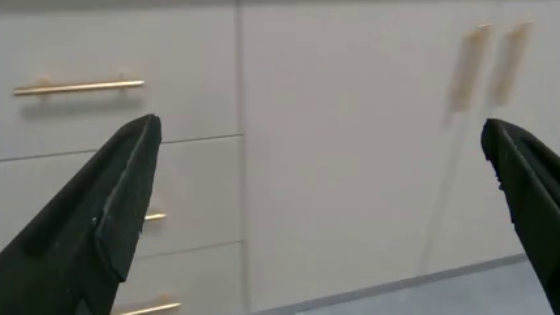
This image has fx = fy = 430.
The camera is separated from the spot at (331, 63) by 0.601 metres.
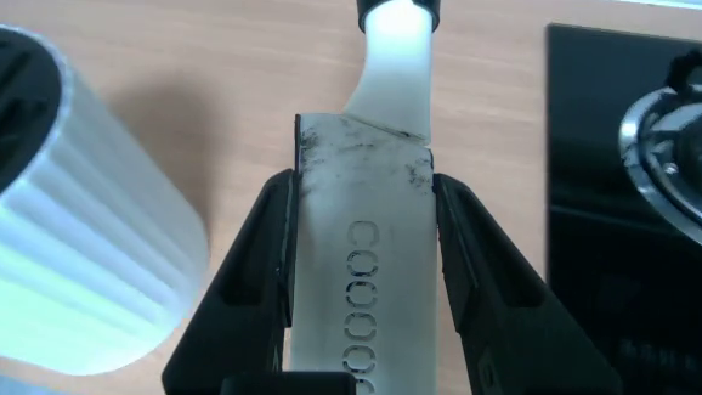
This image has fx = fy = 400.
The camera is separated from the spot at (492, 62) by 0.469 metres.
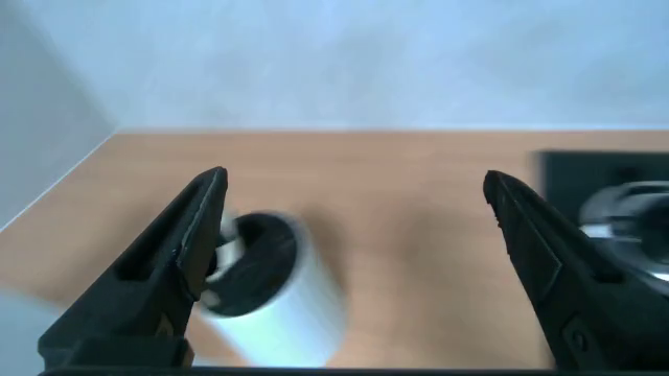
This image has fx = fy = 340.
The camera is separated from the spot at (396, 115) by 0.760 metres.
